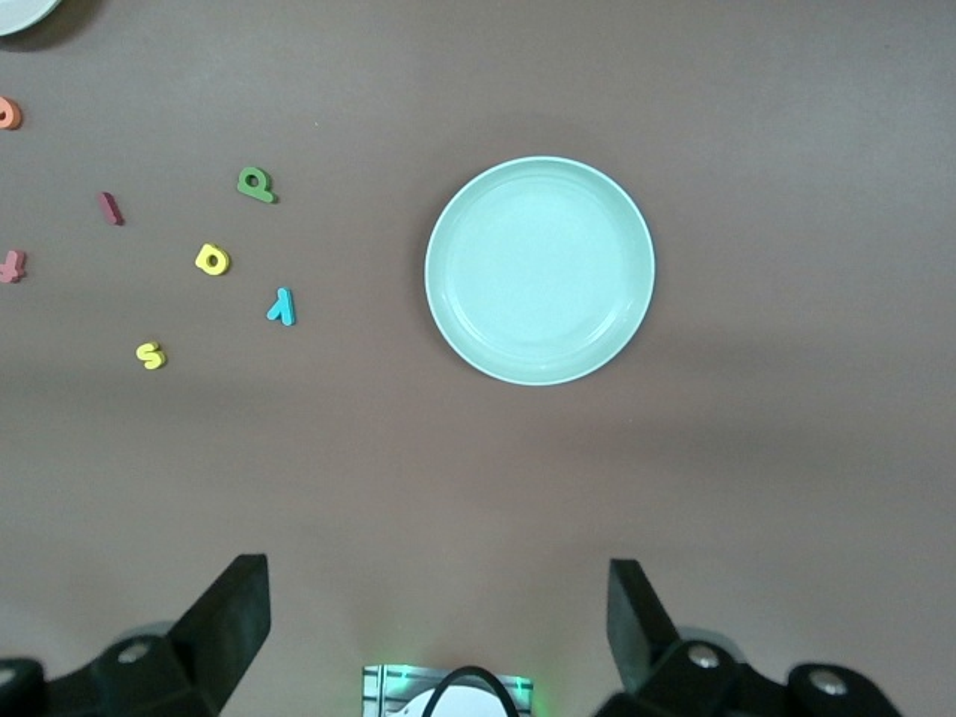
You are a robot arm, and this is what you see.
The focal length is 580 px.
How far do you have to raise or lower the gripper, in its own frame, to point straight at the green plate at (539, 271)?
Up: 0.098 m
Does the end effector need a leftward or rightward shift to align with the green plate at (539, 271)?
Right
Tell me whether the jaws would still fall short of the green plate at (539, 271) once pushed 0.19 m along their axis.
Yes
